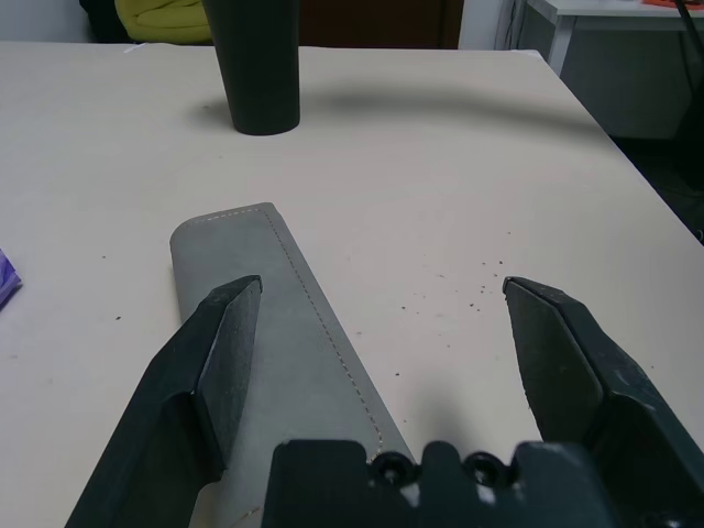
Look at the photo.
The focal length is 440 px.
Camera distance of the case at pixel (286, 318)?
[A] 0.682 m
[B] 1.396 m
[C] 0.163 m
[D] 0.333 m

C

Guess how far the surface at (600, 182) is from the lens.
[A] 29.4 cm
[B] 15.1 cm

A

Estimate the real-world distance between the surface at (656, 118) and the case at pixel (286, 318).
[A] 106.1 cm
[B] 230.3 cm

B

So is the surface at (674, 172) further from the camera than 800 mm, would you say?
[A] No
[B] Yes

B

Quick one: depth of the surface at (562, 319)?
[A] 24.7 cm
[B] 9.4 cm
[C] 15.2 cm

B

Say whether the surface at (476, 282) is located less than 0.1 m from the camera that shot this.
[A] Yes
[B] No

B

